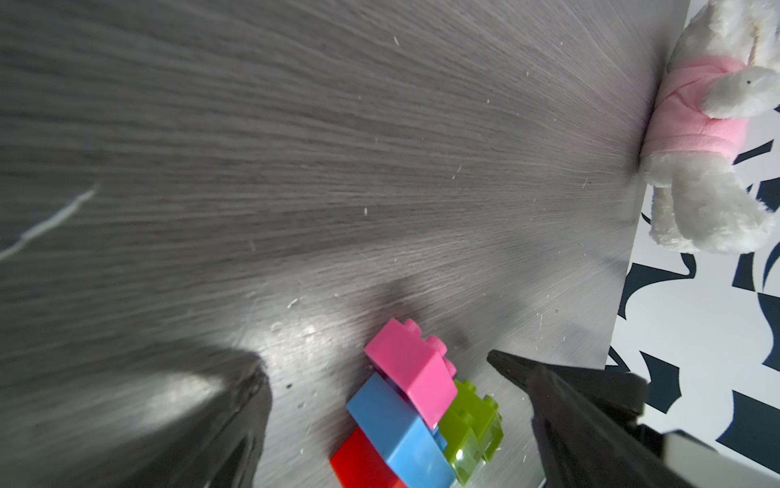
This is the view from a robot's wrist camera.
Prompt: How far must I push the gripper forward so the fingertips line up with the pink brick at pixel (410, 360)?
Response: roughly 16 mm

